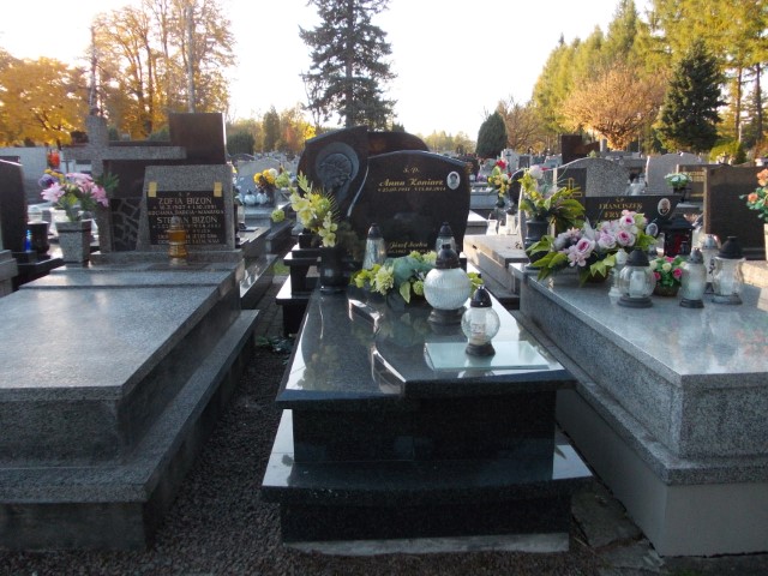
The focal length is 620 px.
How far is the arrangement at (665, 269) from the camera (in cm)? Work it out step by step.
Edges: (650, 262), (684, 262)
Physical size ≈ 15.7 cm
Size in the image = 684 − 650 = 34 px
Distance from the camera = focal length × physical size ÷ size in the image = 620 × 15.7 ÷ 34 = 286.3 cm
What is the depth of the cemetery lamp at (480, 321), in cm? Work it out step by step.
Edges: (480, 285), (480, 357)
Physical size ≈ 24.9 cm
Size in the image = 357 − 285 = 72 px
Distance from the camera = focal length × physical size ÷ size in the image = 620 × 24.9 ÷ 72 = 214.4 cm
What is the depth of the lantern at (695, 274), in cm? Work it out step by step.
Edges: (696, 248), (691, 308)
Physical size ≈ 28.8 cm
Size in the image = √((696 − 691)² + (308 − 248)²) = 60 px
Distance from the camera = focal length × physical size ÷ size in the image = 620 × 28.8 ÷ 60 = 297.6 cm
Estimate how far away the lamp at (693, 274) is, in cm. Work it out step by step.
Edges: (696, 248), (691, 308)
Physical size ≈ 28.5 cm
Size in the image = √((696 − 691)² + (308 − 248)²) = 60 px
Distance from the camera = focal length × physical size ÷ size in the image = 620 × 28.5 ÷ 60 = 294.5 cm
